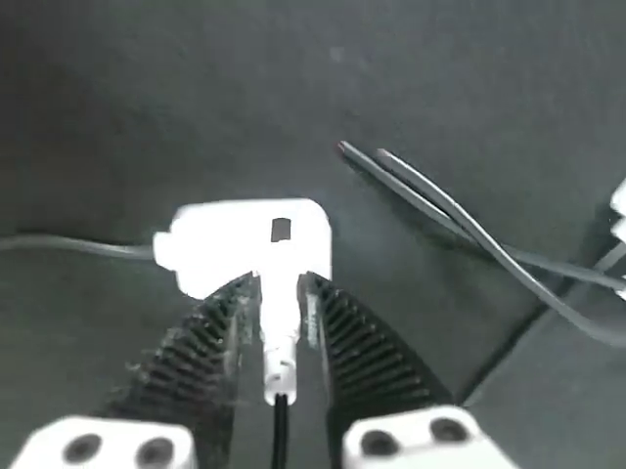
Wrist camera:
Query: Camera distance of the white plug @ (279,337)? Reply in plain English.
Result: The white plug @ (279,337) appears at a camera distance of 0.125 meters.
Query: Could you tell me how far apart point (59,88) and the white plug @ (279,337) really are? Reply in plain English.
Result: The distance separating point (59,88) and the white plug @ (279,337) is roughly 0.102 meters.
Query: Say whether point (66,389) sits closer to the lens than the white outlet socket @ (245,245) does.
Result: no
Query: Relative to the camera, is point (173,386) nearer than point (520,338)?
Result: yes
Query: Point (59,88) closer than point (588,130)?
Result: yes
